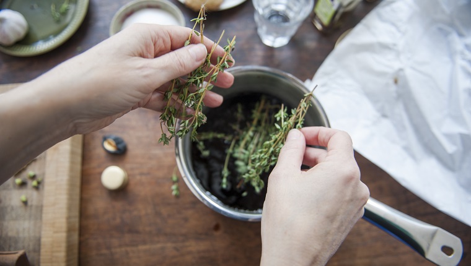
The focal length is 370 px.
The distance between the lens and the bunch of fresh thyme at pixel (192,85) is thirty-seven centimetres.
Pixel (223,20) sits fifty-two centimetres from the camera.
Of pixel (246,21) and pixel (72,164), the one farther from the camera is pixel (246,21).
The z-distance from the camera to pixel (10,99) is thirty-two centimetres.
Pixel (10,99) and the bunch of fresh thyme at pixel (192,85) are sixteen centimetres apart.
